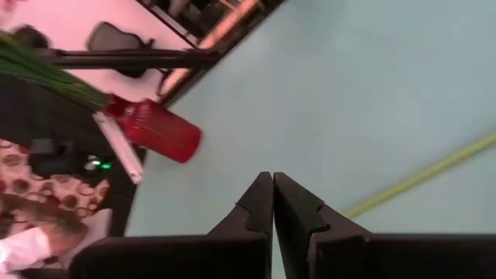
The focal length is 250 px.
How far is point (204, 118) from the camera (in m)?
0.38
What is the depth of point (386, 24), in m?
0.22
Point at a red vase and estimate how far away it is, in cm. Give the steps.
Position in the image: (156, 129)
Endpoints: (111, 102), (194, 152)
Size in the image = √((194 - 111)² + (152 - 102)²) = 97 px
Real size ≈ 11.8 cm
Depth = focal length × real size / size in the image = 250 × 11.8 / 97 = 30.4 cm
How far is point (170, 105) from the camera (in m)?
0.52
